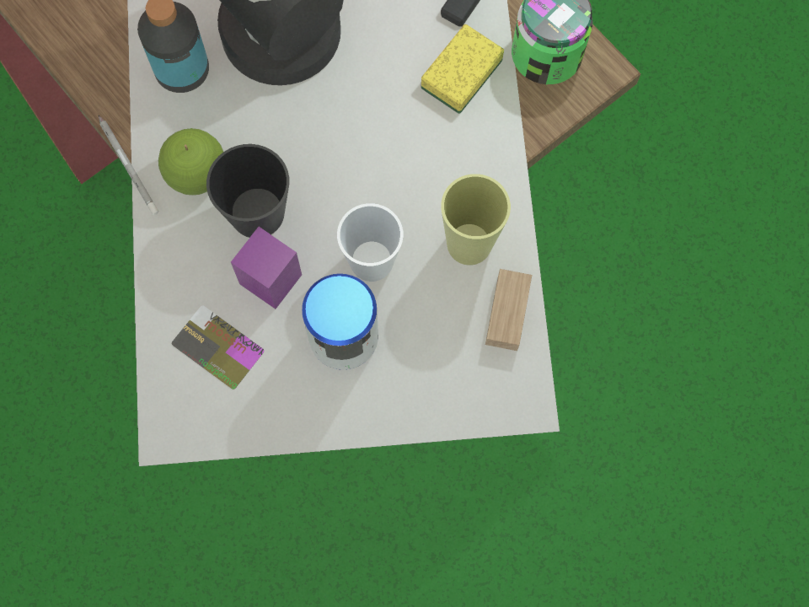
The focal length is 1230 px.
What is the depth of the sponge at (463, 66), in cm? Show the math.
Actual span ≈ 9.0 cm
Endpoints: (437, 99), (486, 38)
Span in pixels = sqrt((486 - 437)^2 + (99 - 38)^2) = 78 px
Depth = focal length * actual span / span in pixels = 1230 * 9.0 / 78 = 141.9 cm
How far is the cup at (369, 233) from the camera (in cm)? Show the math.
Actual span ≈ 7.4 cm
Endpoints: (354, 272), (381, 206)
Span in pixels = sqrt((381 - 354)^2 + (272 - 206)^2) = 71 px
Depth = focal length * actual span / span in pixels = 1230 * 7.4 / 71 = 128.2 cm
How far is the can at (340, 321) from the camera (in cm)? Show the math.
Actual span ≈ 7.1 cm
Endpoints: (305, 326), (377, 317)
Span in pixels = sqrt((377 - 305)^2 + (326 - 317)^2) = 73 px
Depth = focal length * actual span / span in pixels = 1230 * 7.1 / 73 = 119.6 cm
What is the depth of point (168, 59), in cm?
132.2
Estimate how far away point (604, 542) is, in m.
2.189
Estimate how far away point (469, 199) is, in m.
1.296
